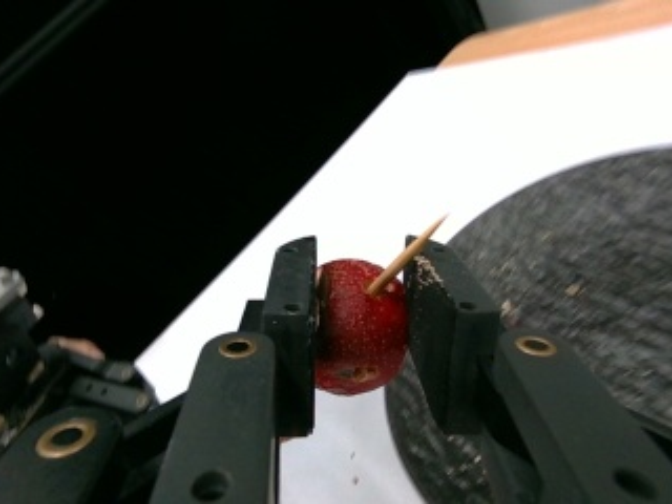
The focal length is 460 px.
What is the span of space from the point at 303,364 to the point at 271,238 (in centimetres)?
46.4

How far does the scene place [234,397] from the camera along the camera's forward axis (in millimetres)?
58

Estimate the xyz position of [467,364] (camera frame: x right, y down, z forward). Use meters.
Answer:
(0.022, 0.019, 0.077)

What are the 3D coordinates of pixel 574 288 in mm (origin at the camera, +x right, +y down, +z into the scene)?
(115, 18, 221)

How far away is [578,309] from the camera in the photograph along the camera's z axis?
213mm

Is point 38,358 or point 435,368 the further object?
point 38,358

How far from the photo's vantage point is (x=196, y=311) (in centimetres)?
52.7

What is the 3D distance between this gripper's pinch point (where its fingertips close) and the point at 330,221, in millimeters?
353

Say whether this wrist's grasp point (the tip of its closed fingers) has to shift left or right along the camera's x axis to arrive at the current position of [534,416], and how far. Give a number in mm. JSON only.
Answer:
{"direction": "right", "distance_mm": 17}

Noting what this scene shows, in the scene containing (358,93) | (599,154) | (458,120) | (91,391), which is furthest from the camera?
(358,93)

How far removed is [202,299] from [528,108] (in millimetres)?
397

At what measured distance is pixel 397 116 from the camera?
1.783 feet

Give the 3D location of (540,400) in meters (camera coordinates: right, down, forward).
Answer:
(0.025, 0.018, 0.056)

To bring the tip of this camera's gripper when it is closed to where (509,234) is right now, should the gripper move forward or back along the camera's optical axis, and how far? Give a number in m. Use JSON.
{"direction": "forward", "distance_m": 0.150}

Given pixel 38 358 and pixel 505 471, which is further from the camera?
pixel 38 358

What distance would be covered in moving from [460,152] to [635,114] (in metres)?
0.13

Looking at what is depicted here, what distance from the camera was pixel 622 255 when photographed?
0.21 m

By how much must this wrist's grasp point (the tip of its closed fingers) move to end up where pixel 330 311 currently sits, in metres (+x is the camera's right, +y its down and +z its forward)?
(-0.008, 0.006, -0.018)

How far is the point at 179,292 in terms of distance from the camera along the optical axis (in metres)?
1.12

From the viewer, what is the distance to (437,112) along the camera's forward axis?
48.2cm

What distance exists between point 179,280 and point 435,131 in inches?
32.64

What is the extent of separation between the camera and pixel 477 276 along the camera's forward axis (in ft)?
0.85

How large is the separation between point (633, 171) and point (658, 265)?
5.7 centimetres

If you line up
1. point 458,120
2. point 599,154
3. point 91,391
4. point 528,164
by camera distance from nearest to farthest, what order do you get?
point 91,391, point 599,154, point 528,164, point 458,120

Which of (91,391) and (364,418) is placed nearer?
(91,391)

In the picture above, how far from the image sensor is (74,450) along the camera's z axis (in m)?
0.05

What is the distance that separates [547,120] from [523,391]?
1.115 feet
